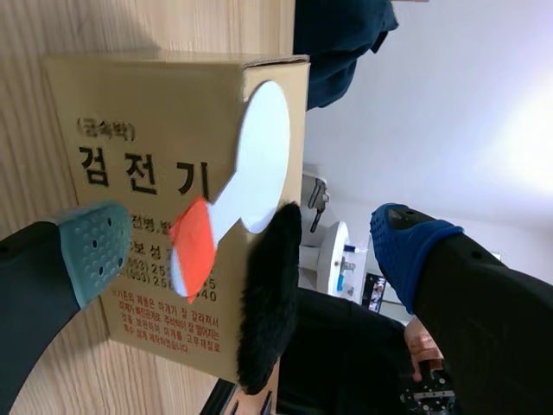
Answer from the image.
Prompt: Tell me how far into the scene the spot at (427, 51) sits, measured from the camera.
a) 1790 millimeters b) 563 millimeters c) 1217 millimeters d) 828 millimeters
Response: c

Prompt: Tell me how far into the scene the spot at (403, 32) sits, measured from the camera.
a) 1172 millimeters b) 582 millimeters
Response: a

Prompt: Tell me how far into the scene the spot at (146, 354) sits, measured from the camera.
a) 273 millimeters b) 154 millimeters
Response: a

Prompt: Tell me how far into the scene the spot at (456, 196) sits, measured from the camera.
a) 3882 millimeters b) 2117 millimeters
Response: b

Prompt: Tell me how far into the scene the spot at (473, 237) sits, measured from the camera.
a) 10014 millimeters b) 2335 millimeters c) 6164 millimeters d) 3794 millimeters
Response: b

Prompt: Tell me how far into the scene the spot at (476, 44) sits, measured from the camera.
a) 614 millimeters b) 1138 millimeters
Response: b

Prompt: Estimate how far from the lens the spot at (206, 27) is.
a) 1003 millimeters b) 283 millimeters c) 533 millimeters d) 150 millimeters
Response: b

